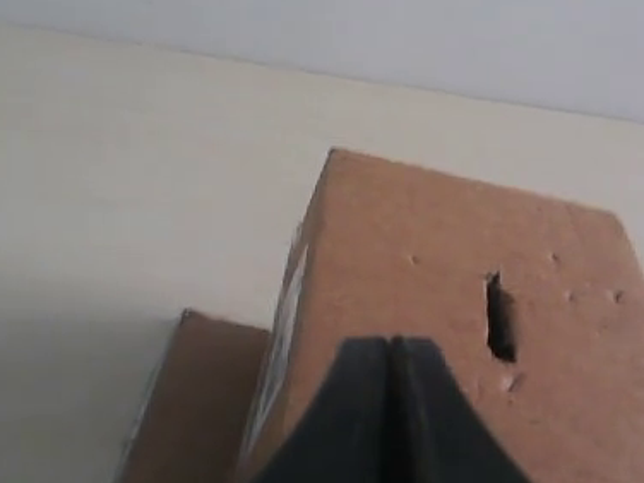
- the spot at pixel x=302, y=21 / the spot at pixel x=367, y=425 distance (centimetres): 57.9
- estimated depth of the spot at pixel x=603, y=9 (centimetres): 65.0
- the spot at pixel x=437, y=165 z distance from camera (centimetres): 58.7
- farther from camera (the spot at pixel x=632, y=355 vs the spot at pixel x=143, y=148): spot at pixel x=143, y=148
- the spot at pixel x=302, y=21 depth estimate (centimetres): 63.9
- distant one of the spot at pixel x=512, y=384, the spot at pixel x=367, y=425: spot at pixel x=512, y=384
